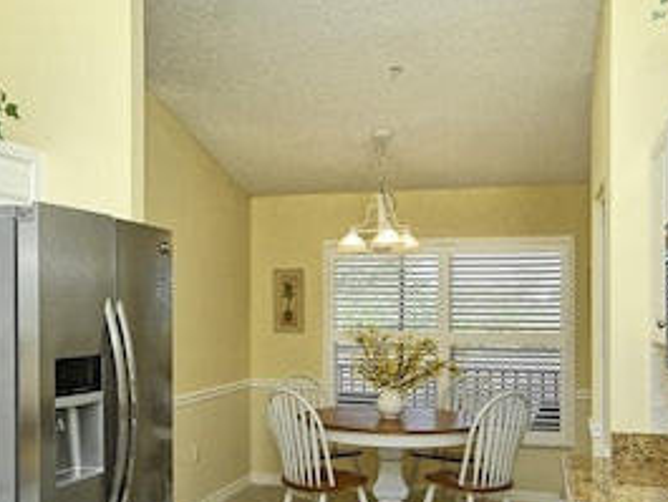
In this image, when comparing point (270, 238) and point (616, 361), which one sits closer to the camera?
point (616, 361)

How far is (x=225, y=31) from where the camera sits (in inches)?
175

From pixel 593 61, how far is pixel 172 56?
7.22 feet

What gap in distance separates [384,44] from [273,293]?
300 cm

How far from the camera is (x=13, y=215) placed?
93.4 inches

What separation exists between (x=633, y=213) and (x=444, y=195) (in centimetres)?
363

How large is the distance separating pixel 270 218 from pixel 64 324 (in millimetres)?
4705

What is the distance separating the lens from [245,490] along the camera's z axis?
21.8 feet

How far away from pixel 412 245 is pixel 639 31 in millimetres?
2444

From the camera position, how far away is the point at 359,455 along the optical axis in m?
6.28

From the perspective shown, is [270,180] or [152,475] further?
[270,180]

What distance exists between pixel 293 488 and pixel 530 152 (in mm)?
2697

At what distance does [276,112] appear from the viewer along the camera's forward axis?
5420mm

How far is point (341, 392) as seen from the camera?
6961mm

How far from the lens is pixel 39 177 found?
10.9 feet

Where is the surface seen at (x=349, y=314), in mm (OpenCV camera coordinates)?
(106, 510, 6995)

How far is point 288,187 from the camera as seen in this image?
6875 millimetres

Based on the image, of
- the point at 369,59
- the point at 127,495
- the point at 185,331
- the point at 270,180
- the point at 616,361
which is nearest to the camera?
the point at 127,495

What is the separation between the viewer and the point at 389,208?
556 cm

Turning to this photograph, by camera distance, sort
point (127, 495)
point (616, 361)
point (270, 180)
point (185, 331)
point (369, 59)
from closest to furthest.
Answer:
point (127, 495) → point (616, 361) → point (369, 59) → point (185, 331) → point (270, 180)

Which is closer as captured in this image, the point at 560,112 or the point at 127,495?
the point at 127,495

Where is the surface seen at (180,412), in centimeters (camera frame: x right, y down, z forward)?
(-101, 105, 558)

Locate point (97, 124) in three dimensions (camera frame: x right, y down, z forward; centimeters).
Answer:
(-92, -48, 333)
